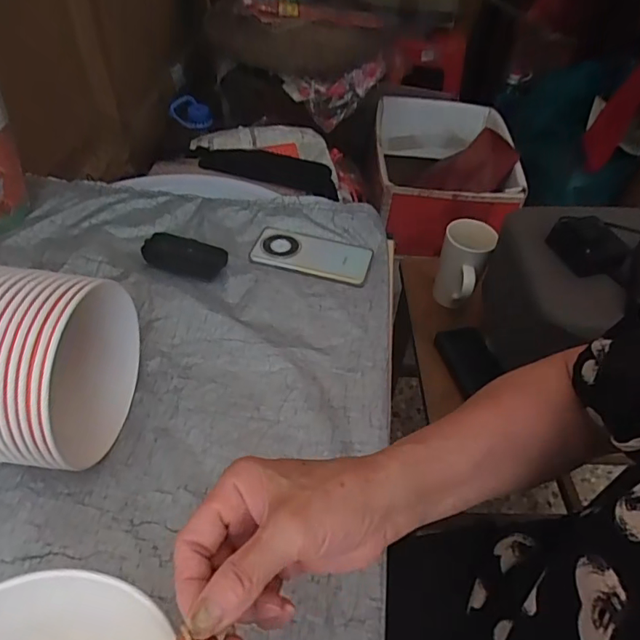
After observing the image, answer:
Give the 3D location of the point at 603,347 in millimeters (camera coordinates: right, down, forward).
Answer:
(185, 18, 320)

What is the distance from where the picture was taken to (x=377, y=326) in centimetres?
60.6

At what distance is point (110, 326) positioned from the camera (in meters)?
0.439

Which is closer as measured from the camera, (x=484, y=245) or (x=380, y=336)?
(x=380, y=336)

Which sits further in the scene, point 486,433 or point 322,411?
point 322,411

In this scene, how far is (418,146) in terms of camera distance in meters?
1.630

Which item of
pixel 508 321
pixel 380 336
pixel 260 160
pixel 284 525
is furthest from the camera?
pixel 260 160

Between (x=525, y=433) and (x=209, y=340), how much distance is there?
0.353 meters

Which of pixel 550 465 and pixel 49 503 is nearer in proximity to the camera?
pixel 550 465

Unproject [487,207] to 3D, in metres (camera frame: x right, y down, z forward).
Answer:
(0.432, -0.289, 1.265)

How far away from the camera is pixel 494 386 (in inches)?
14.85

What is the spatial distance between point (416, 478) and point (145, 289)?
44.0cm

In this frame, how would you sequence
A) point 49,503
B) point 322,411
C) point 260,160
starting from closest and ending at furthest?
point 49,503
point 322,411
point 260,160

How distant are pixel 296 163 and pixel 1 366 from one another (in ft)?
2.648

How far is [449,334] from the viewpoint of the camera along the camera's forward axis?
818 mm

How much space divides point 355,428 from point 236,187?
18.72 inches

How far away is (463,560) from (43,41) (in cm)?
113.6

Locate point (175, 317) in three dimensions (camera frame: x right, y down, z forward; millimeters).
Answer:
(-171, -3, 582)

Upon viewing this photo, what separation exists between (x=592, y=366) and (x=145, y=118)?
3.725 feet

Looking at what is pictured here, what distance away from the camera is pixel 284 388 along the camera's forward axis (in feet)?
1.716

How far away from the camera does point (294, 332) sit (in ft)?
1.912

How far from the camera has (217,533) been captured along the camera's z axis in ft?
0.881

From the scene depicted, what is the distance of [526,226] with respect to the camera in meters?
0.761
